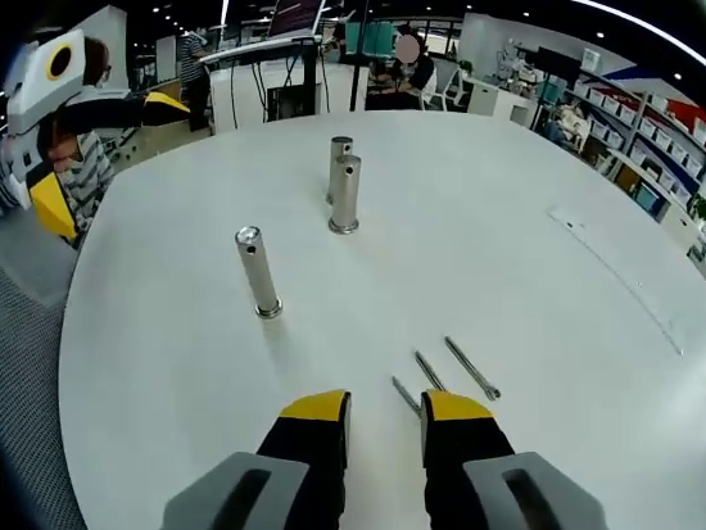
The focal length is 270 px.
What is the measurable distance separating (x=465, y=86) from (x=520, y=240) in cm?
356.5

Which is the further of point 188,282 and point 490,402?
point 188,282

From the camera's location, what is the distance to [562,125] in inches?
105.93

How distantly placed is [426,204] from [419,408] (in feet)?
0.667

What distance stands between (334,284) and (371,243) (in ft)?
0.175

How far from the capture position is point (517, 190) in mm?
326

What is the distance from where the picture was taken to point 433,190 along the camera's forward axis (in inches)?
11.56

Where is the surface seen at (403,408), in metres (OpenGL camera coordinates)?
(0.026, -0.077, -0.129)

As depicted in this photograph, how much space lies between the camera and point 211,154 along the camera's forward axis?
0.349 meters

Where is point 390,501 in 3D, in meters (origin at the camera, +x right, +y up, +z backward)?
(0.016, -0.113, -0.092)

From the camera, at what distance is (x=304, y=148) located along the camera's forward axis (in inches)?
14.16

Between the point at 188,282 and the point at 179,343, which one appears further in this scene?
the point at 188,282

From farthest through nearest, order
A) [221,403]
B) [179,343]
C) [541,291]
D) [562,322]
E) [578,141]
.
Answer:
[578,141] > [541,291] > [562,322] > [179,343] > [221,403]

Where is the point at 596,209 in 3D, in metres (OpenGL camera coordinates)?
(0.442, 0.107, -0.341)

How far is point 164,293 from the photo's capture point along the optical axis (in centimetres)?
17.1

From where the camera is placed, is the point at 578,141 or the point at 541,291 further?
the point at 578,141

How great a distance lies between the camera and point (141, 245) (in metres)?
0.206

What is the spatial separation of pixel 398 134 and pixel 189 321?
16.95 inches

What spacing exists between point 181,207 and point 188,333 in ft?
0.544

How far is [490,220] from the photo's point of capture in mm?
262

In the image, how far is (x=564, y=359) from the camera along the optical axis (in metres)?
0.146

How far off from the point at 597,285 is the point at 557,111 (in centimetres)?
440.4

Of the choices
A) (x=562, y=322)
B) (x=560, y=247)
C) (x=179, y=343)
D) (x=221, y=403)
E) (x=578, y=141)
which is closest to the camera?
(x=221, y=403)
